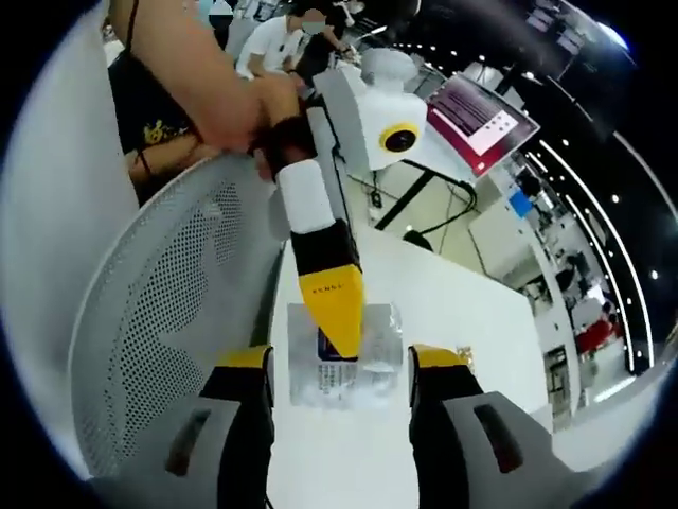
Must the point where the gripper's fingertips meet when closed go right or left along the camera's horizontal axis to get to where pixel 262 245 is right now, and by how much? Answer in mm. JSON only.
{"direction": "left", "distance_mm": 110}

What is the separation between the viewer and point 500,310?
0.592 metres

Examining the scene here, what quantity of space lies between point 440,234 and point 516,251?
3.348ft

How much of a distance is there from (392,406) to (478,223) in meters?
3.022

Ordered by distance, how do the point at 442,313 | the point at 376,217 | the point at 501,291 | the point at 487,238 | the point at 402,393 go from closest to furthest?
1. the point at 402,393
2. the point at 442,313
3. the point at 501,291
4. the point at 376,217
5. the point at 487,238

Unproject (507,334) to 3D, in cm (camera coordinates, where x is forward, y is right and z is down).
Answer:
(54.2, 54.5, 27.5)

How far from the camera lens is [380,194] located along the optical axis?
6.775 ft

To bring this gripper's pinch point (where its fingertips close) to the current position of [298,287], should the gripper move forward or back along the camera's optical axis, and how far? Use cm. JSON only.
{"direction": "forward", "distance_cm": 19.2}

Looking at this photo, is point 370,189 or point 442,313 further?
point 370,189

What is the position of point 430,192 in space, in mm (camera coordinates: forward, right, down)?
(2808, 1220, -786)

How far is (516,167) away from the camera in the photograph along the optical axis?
11.366ft

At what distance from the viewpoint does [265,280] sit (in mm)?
290

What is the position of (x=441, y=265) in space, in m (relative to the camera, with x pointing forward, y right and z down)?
(0.530, 0.255, 0.039)

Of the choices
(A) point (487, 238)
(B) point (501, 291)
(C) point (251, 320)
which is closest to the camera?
(C) point (251, 320)

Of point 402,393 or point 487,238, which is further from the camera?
point 487,238

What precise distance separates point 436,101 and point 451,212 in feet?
8.510

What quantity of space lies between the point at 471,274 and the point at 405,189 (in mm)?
1618

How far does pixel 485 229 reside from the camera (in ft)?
8.214

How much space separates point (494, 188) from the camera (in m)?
2.917

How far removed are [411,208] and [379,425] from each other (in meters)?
2.233

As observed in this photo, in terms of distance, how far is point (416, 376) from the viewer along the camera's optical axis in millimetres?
73

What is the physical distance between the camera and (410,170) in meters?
1.878

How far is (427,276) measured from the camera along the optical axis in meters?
0.478

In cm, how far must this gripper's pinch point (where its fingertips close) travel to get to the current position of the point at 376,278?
27.5

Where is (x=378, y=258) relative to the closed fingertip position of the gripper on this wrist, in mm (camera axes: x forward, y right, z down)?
(302, 62, -40)

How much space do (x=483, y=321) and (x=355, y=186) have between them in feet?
5.381

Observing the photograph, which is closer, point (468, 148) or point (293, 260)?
point (293, 260)
